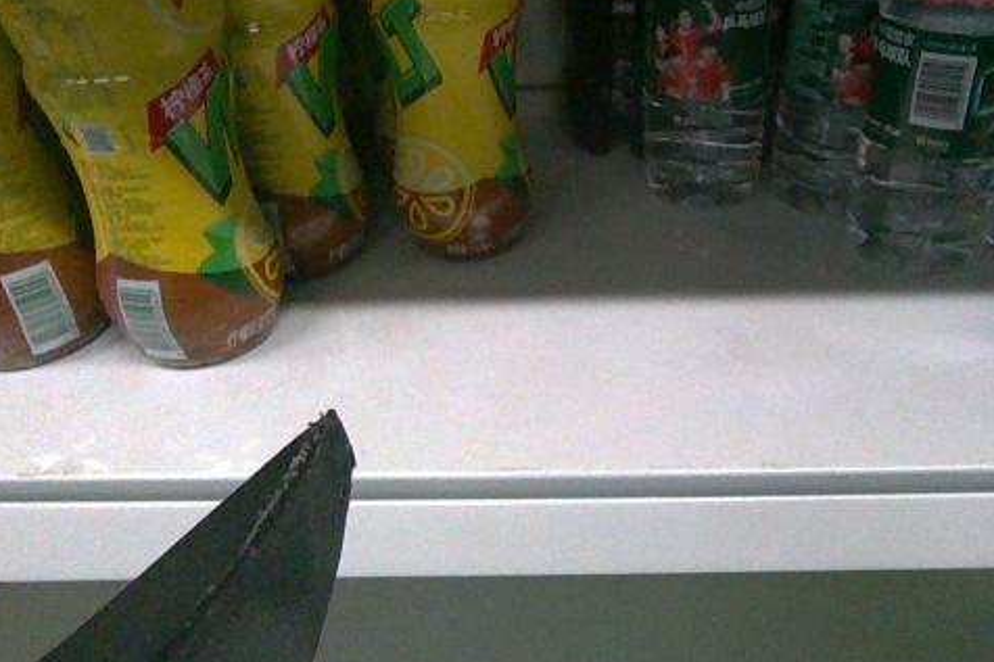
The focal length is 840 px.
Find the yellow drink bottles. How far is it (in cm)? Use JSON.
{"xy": [136, 120], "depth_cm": 27.4}
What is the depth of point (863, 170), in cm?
39.4
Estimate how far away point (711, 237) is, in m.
0.430
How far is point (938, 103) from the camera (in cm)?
35.1
